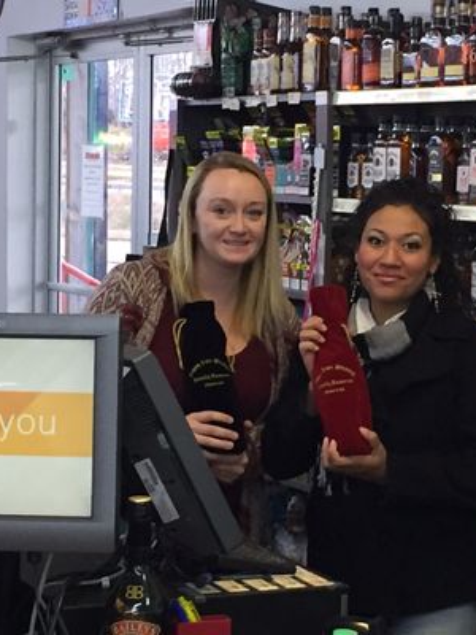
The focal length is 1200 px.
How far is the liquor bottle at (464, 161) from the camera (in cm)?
362.5
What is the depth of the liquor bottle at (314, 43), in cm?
405.5
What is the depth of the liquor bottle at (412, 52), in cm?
371.5
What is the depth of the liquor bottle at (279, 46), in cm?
420.7
